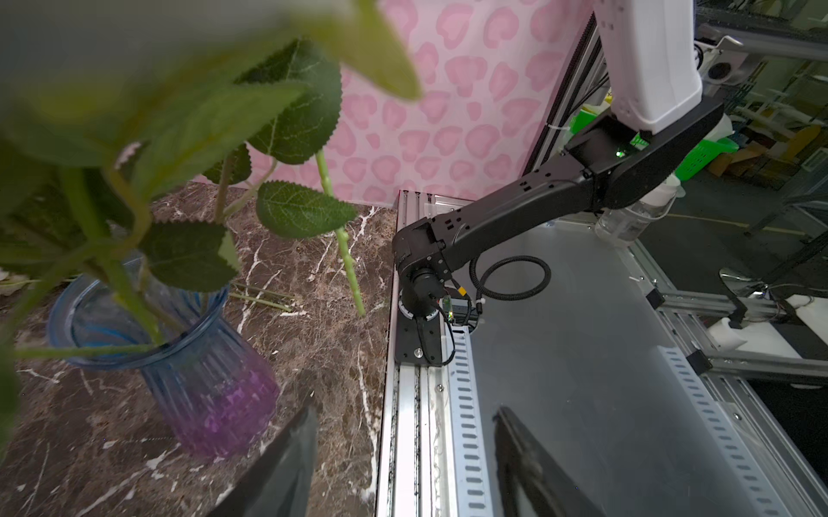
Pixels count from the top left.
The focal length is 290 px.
Quick one: is the green stem at (110,349) leftward of the tool tip? -> yes
Quick one: is the vase leftward of the tool tip? -> yes
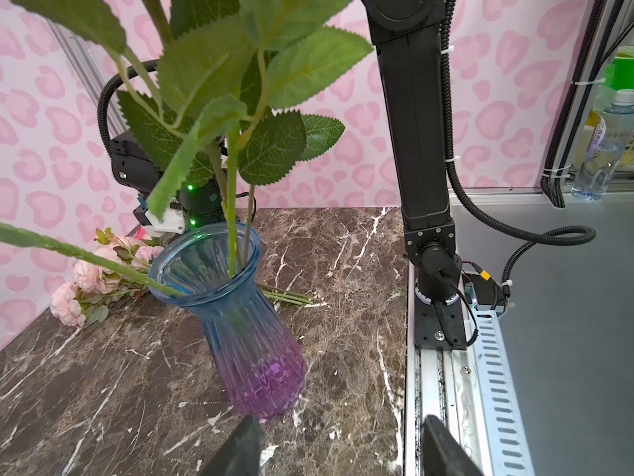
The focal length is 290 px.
Quick one: is the vase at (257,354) leftward of the tool tip? -> yes
